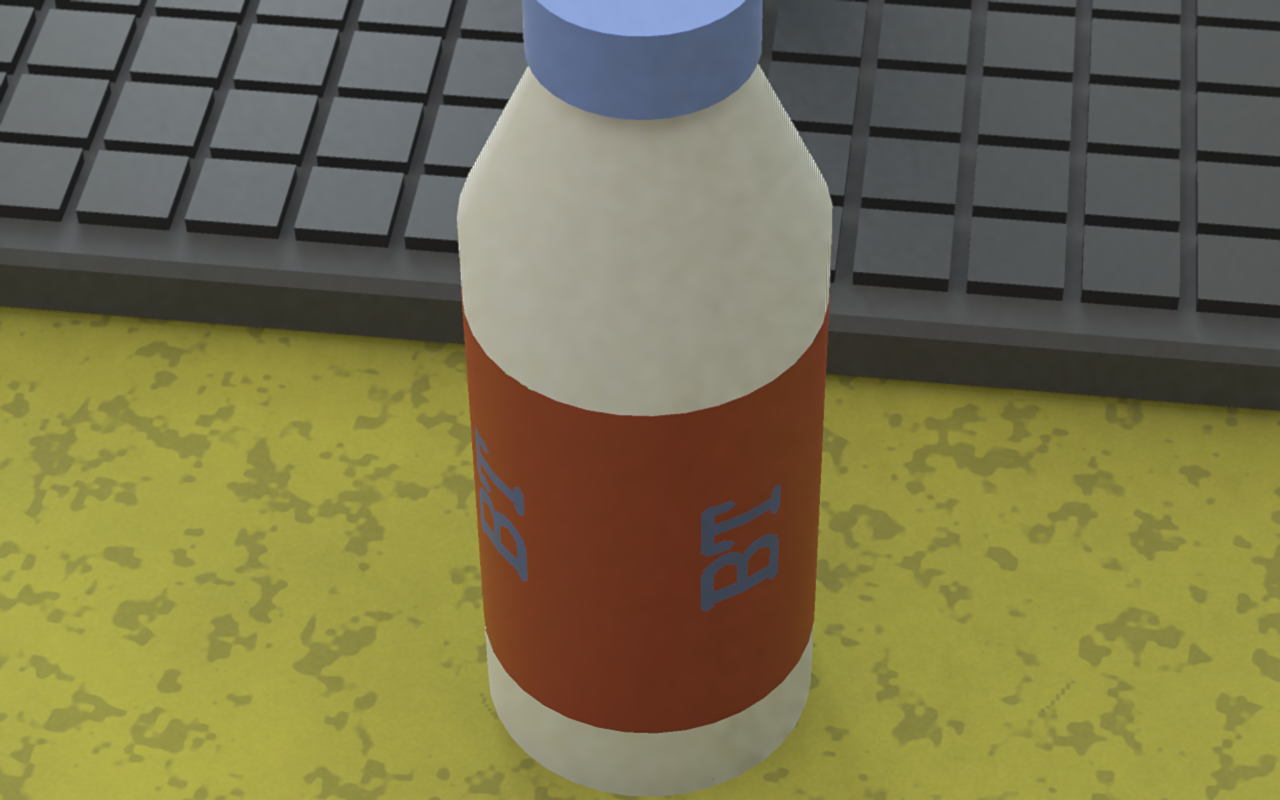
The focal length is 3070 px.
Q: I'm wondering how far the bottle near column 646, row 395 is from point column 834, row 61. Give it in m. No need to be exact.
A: It comes to 0.17 metres.
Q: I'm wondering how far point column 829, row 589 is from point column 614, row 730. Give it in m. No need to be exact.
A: It comes to 0.05 metres.
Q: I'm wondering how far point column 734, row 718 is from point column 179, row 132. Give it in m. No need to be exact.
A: It comes to 0.16 metres.
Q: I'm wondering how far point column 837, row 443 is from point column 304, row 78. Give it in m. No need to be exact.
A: It comes to 0.12 metres.
